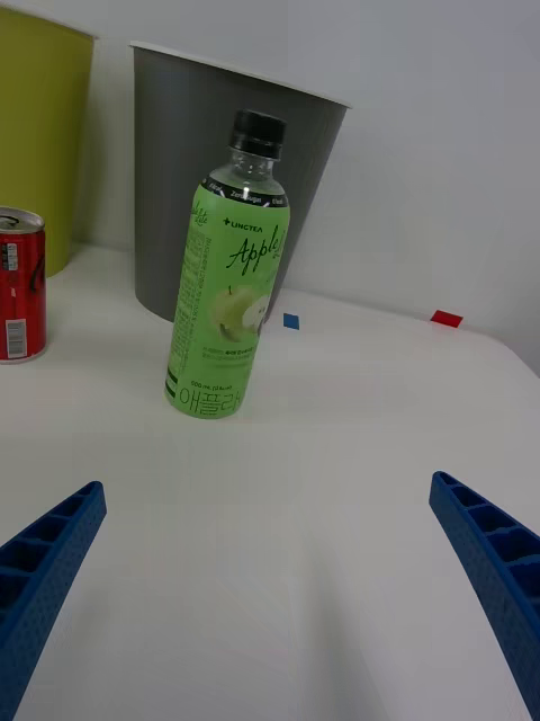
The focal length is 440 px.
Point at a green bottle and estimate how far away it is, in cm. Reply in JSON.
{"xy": [236, 233], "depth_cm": 25.9}
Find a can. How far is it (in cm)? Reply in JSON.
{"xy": [23, 313], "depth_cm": 31.8}
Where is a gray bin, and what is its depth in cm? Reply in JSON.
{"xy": [182, 121], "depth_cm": 34.5}
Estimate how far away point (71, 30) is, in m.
0.361
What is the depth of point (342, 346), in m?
0.502
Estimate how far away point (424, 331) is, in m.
0.604
